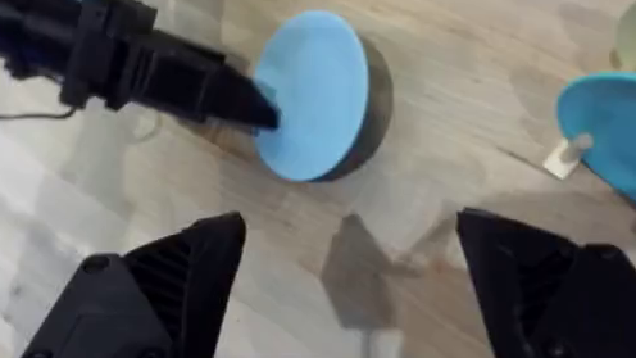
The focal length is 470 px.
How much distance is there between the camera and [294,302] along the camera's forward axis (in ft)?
1.11

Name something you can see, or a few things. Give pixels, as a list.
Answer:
- dish rack [567, 154]

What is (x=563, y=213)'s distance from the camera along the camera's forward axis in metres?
0.28

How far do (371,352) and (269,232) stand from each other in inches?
4.39

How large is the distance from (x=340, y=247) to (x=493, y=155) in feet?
0.40

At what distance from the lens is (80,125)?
0.43 meters

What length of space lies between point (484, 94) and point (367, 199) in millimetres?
105

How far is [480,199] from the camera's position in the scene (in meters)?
0.30

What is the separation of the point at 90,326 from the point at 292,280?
0.739ft

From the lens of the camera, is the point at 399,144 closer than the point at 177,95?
No

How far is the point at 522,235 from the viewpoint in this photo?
154 mm

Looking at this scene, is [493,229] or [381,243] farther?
[381,243]

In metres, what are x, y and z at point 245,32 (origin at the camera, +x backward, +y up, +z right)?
(-0.375, 0.115, -0.056)

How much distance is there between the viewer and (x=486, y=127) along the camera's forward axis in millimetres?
303

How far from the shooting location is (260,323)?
34.6 centimetres

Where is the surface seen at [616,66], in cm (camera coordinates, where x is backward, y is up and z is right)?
(-27.9, 7.0, 18.4)

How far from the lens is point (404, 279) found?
1.024 feet

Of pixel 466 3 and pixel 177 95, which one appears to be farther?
pixel 466 3
